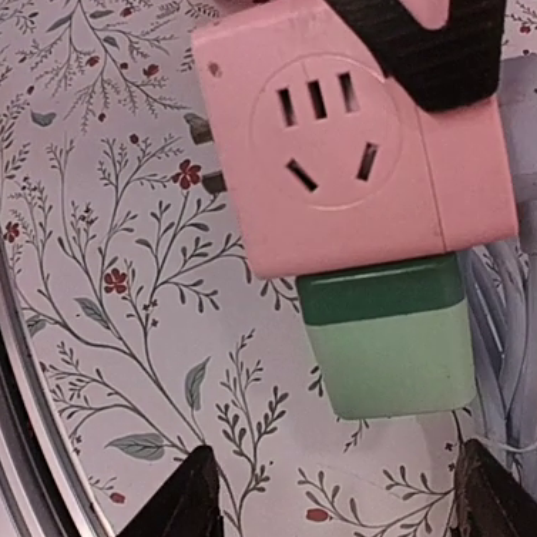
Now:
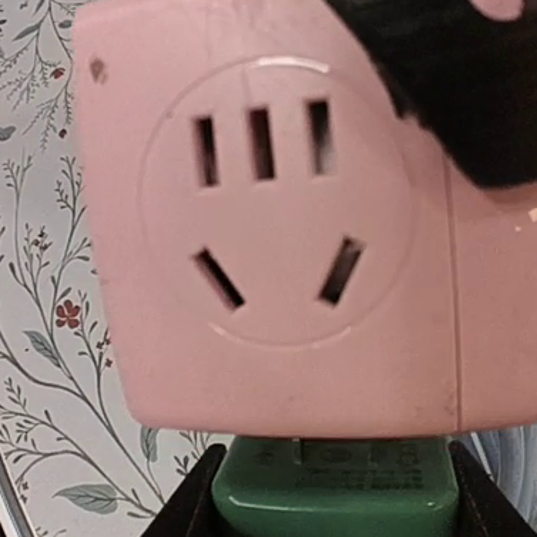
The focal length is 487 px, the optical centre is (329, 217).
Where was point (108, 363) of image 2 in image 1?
[155, 323]
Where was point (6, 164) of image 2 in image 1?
[49, 148]
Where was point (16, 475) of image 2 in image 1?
[70, 429]
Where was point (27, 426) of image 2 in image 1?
[80, 384]
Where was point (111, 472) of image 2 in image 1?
[159, 421]
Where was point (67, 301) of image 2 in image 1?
[114, 269]
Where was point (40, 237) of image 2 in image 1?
[86, 212]
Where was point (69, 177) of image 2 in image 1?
[110, 157]
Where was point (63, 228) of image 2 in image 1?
[107, 203]
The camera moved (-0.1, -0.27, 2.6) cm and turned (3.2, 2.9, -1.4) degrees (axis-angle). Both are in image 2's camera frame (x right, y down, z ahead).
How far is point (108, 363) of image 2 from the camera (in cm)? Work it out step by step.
Match in image 1: (155, 323)
Lens distortion: too large to triangulate
Estimated depth ~ 21.3 cm
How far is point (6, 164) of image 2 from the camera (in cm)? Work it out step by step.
Match in image 1: (49, 148)
Lens distortion: too large to triangulate
Estimated depth ~ 26.6 cm
